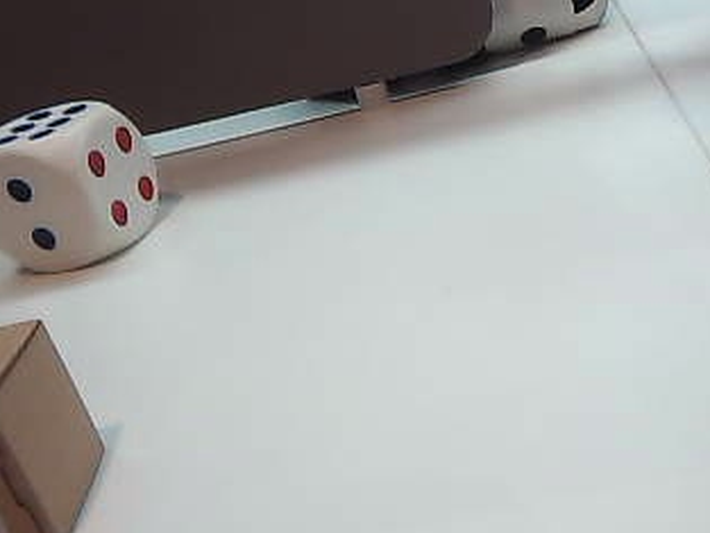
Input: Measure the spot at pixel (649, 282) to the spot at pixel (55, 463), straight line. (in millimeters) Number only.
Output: 258
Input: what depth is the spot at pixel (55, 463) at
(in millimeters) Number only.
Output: 408
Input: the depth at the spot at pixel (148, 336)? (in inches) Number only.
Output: 21.3
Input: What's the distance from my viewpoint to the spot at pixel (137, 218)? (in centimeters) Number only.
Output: 66.4
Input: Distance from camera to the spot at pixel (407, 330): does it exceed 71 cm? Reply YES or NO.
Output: NO
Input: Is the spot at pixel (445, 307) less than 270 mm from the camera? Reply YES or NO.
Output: NO
